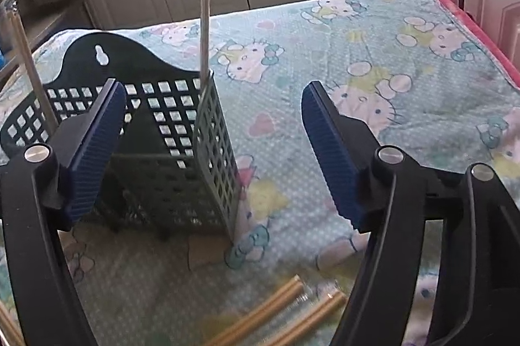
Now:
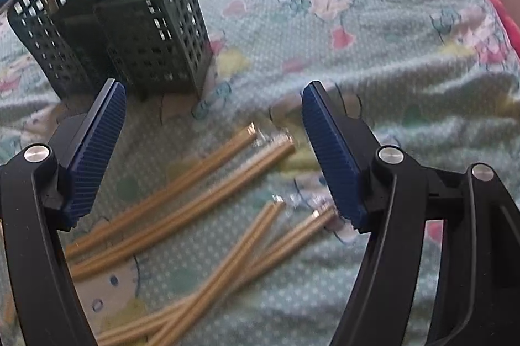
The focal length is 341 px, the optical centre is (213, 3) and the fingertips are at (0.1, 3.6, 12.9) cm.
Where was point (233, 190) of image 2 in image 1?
out of view
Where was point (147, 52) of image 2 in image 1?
[166, 190]
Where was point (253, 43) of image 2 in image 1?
[288, 173]
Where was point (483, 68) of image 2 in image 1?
out of view
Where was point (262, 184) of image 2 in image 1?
[312, 339]
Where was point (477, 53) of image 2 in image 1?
out of view
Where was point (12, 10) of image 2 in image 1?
[6, 134]
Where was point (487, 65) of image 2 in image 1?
out of view
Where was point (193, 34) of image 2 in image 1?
[222, 167]
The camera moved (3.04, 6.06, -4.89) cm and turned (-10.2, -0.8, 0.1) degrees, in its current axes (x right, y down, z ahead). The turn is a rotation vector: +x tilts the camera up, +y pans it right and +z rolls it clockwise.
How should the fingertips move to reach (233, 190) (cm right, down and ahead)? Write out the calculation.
Match in image 1: out of view, so can't triangulate
Depth ≈ 20.6 cm
Right of the camera ≈ 1.4 cm
Down from the camera ≈ 12.7 cm
From the fingertips = (right, down, depth) - fingertips = (1.4, 12.7, 20.6) - (0.1, 3.6, 12.9) = (1.3, 9.1, 7.7) cm
Would the fingertips close on that exact spot? no
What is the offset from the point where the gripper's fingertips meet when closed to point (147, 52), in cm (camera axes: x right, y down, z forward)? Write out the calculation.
Match in image 1: (166, 190)
Lens distortion: too large to triangulate
Depth ≈ 28.3 cm
Right of the camera ≈ -5.7 cm
Down from the camera ≈ 4.1 cm
From the fingertips = (right, down, depth) - fingertips = (-5.7, 4.1, 28.3) - (0.1, 3.6, 12.9) = (-5.8, 0.5, 15.4) cm
Would the fingertips close on that exact spot? no
